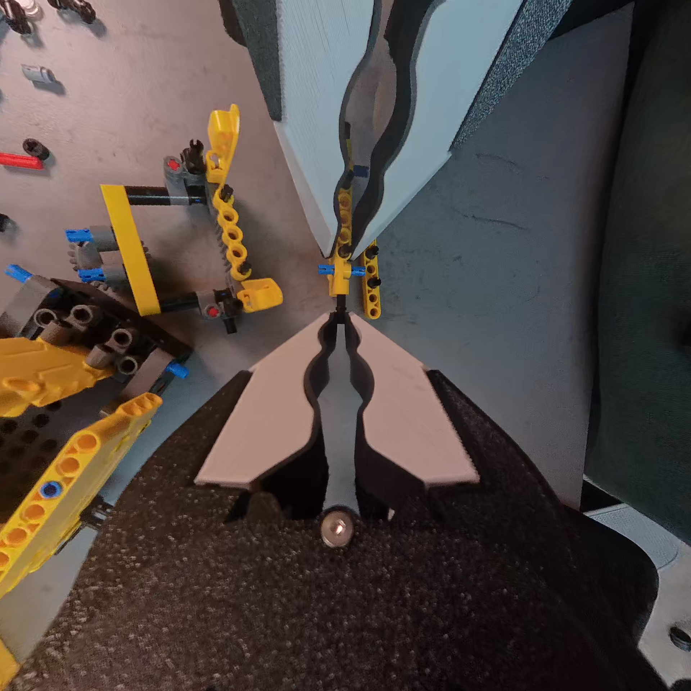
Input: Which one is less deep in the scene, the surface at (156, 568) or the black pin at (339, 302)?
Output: The surface at (156, 568) is the nearer one.
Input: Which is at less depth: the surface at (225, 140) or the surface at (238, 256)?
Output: the surface at (225, 140)
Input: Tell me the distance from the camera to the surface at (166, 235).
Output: Depth: 14.7cm.
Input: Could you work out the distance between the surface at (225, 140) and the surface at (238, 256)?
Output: It's about 4.6cm.
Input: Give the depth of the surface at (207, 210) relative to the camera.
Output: Its depth is about 14.9cm.
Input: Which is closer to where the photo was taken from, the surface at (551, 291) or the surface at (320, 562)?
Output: The surface at (320, 562) is nearer the lens.
